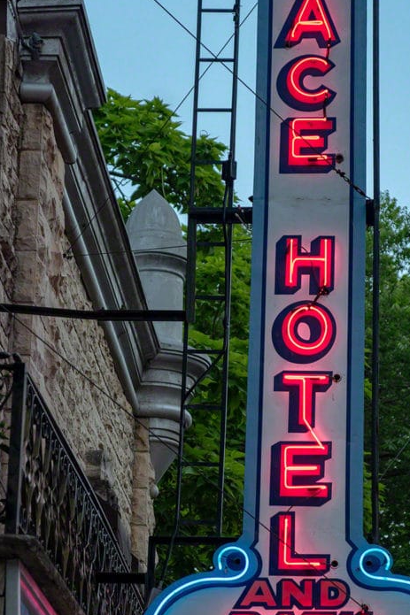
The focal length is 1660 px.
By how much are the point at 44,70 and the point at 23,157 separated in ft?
2.33

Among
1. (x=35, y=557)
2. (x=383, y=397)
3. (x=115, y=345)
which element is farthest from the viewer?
(x=383, y=397)

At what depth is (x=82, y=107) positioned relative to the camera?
13684 mm

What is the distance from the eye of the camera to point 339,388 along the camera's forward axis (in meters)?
11.7

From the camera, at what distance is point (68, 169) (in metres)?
13.8

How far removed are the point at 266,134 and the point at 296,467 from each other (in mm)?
2677

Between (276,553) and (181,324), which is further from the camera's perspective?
(181,324)

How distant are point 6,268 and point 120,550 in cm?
223

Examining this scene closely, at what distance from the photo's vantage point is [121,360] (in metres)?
16.6

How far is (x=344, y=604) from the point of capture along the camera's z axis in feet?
36.4

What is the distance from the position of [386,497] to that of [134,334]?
13644mm

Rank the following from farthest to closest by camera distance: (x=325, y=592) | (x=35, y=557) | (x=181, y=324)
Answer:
(x=181, y=324) > (x=325, y=592) > (x=35, y=557)

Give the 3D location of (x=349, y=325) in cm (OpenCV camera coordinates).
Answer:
(103, 13, 1183)

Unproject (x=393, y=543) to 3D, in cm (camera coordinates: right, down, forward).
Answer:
(328, 412, 2885)

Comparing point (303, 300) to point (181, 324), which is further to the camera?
point (181, 324)

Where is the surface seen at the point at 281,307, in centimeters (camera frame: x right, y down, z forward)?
(55, 0, 1198)

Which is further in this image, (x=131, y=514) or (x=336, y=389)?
(x=131, y=514)

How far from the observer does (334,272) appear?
12.1 meters

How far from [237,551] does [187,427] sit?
7.74m

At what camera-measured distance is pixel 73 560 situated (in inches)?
407

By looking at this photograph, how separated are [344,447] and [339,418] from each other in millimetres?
208

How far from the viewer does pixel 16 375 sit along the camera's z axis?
326 inches

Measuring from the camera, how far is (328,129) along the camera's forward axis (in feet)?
41.2
